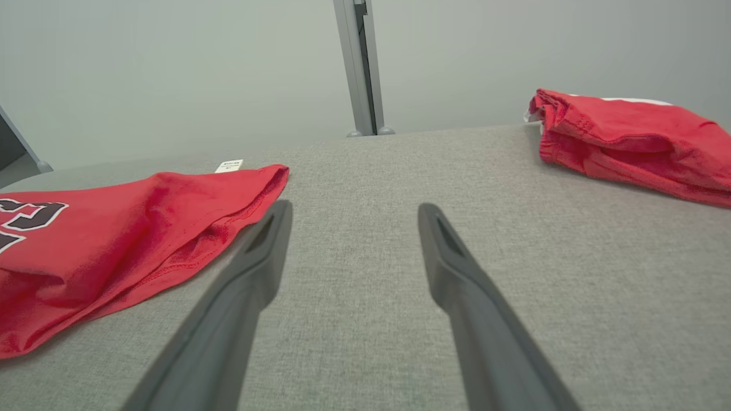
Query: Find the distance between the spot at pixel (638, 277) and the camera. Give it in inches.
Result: 7.2 in from the camera.
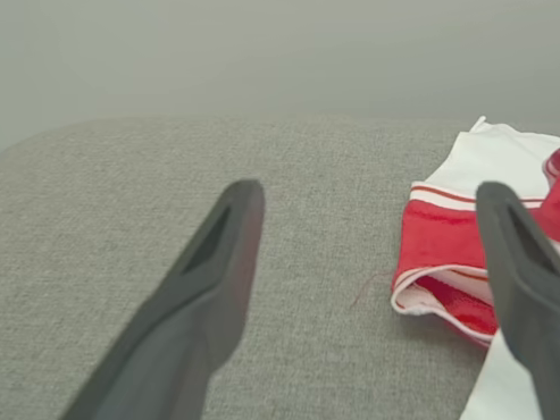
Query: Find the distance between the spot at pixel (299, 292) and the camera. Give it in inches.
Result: 9.6 in from the camera.
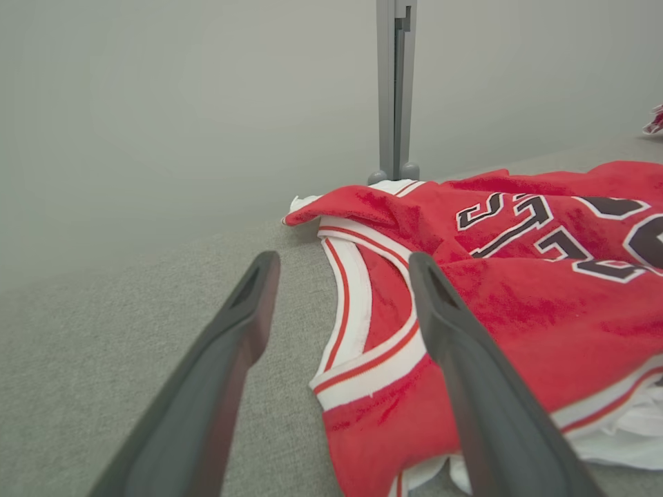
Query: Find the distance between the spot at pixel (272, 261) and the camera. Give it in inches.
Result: 3.9 in from the camera.
